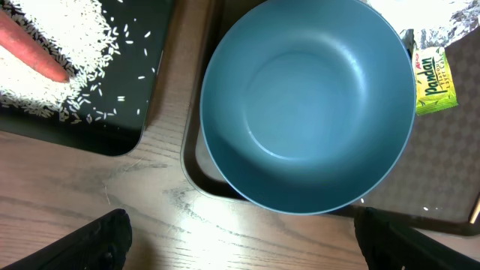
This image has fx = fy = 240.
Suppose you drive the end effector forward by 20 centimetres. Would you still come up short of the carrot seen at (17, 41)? no
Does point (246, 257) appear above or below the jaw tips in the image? below
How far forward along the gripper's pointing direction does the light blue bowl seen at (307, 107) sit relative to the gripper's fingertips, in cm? 18.6 centimetres
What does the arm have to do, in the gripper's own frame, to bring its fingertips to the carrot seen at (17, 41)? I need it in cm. left: 19.4 centimetres, up: 5.3 centimetres, forward: 15.2 centimetres
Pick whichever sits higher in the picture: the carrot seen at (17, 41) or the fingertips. the carrot seen at (17, 41)
